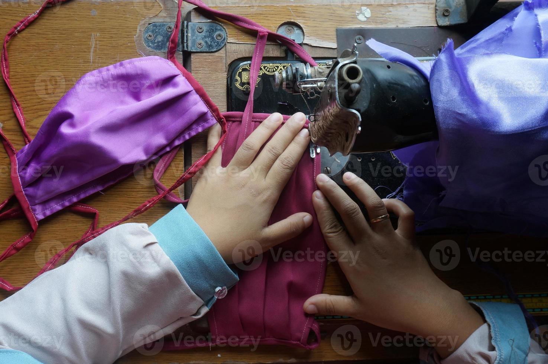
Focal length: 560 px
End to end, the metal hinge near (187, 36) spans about 95 mm.
